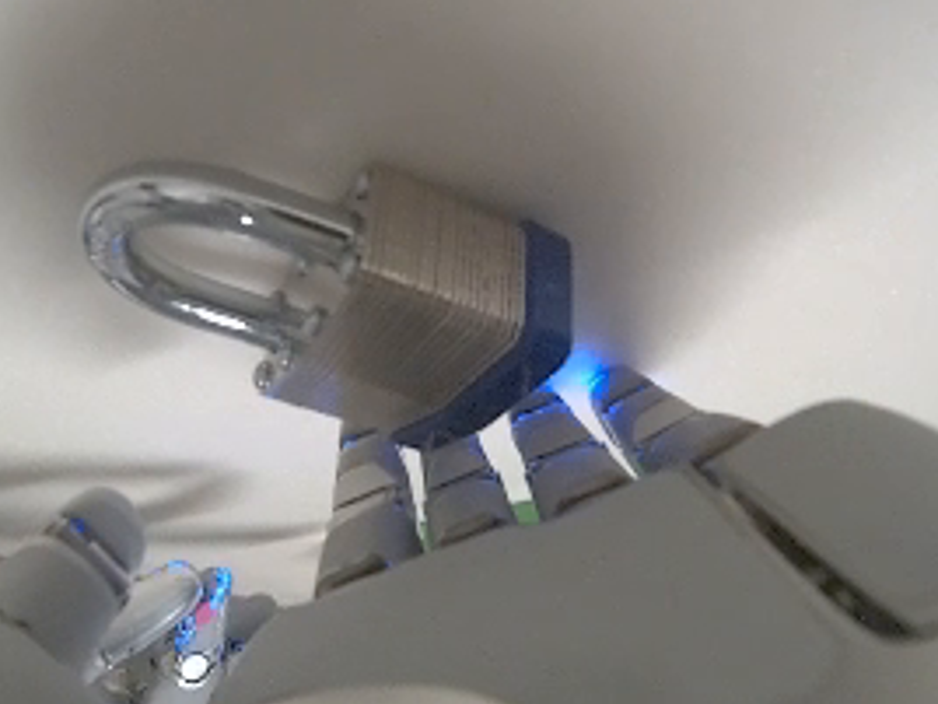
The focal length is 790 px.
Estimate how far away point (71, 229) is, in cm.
12.6
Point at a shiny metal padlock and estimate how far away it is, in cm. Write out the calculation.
Location: (348, 295)
Endpoints: (93, 195), (558, 369)
Size in pixels = sqrt((558 - 93)^2 + (369 - 195)^2) = 496 px
Actual size ≈ 7.0 cm
Depth = focal length * actual size / size in pixels = 790 * 7.0 / 496 = 11.1 cm
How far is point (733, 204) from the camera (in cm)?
12.3
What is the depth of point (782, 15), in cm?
9.0
